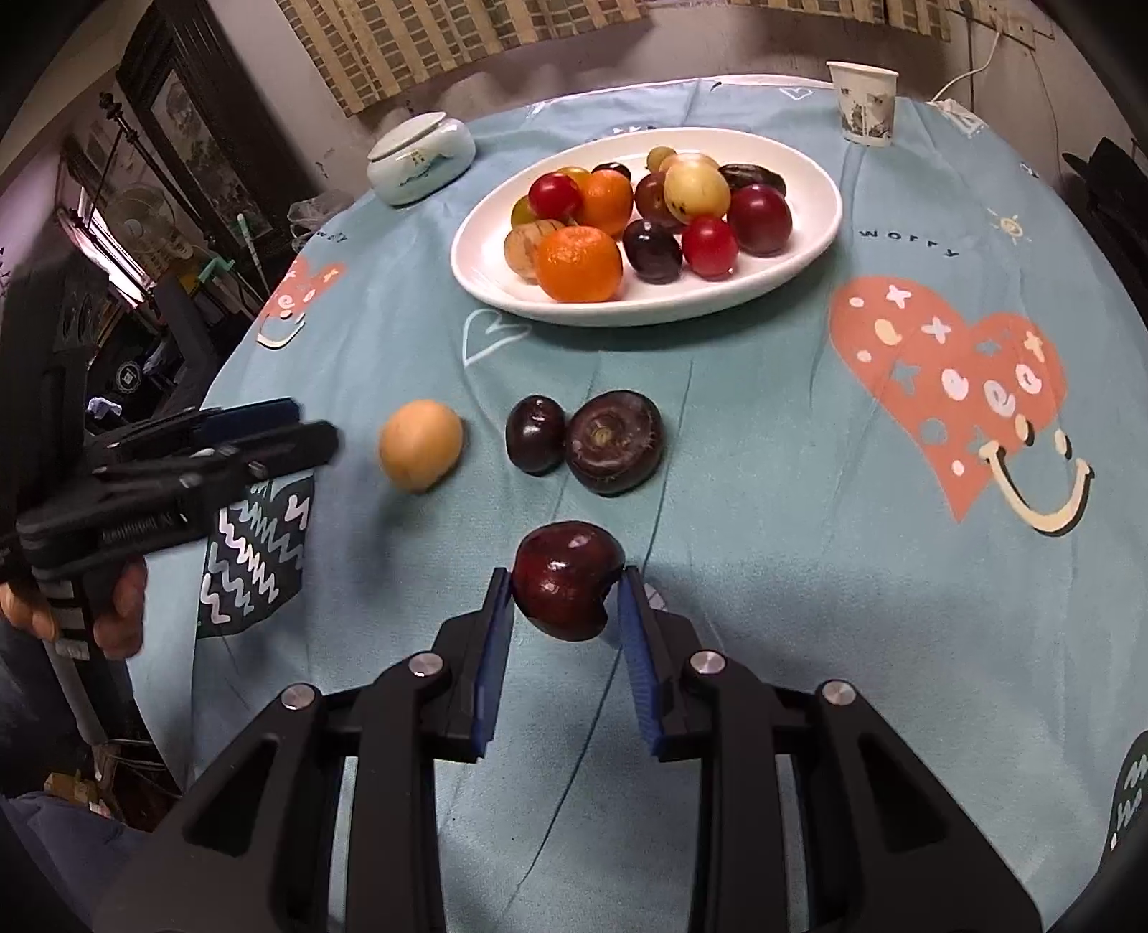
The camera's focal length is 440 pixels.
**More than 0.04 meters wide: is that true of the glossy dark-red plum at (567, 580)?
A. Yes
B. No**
B

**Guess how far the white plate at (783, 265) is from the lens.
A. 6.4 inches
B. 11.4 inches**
A

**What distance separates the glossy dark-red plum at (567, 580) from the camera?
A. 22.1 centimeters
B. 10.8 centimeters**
B

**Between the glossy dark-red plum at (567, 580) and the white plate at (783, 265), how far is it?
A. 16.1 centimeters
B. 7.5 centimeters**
A

